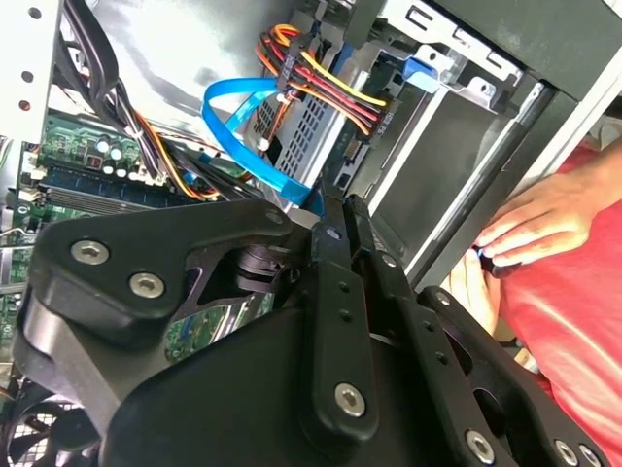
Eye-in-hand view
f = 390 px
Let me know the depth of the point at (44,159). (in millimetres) Roughly 278 millimeters.
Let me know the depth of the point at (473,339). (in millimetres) Roughly 108 millimeters.
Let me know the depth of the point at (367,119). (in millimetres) Roughly 180 millimeters.
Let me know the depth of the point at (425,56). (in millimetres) Roughly 169 millimeters.
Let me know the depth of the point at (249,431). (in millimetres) Roughly 60 millimeters.
